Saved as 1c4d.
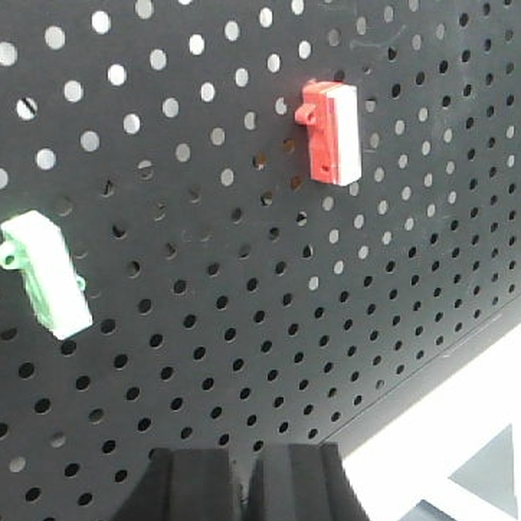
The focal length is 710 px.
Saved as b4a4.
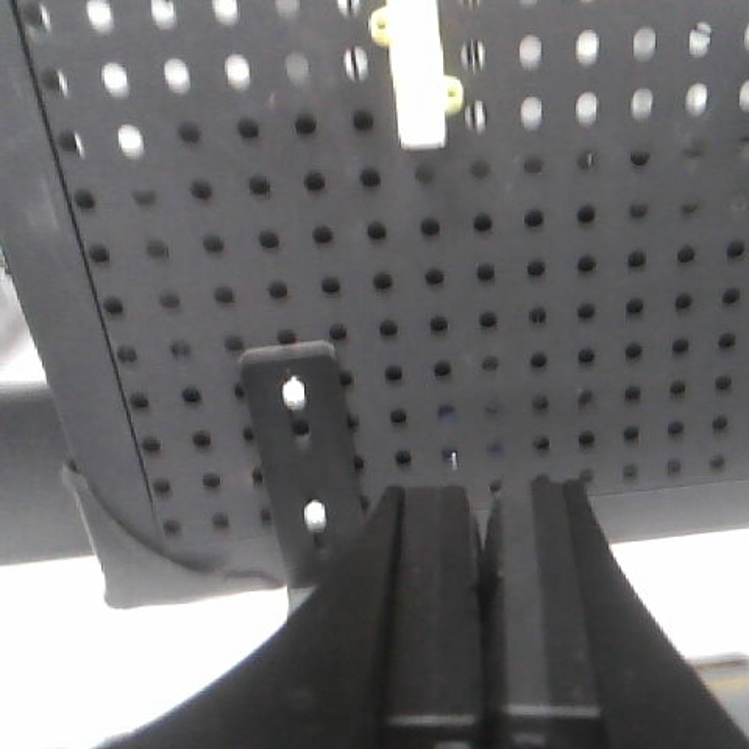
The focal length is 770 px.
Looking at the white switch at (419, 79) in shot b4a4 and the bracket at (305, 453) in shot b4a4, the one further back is the bracket.
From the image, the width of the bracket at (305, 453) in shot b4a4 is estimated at 1.2 inches.
